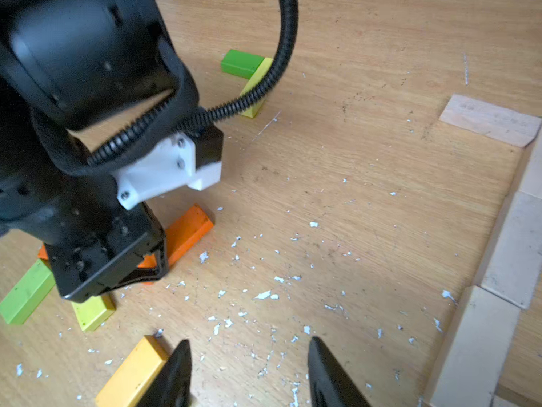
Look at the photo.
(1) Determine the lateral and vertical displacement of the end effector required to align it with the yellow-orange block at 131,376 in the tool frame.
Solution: Move 96 millimeters left and 121 millimeters down.
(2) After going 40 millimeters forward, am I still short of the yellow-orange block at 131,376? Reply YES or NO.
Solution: YES
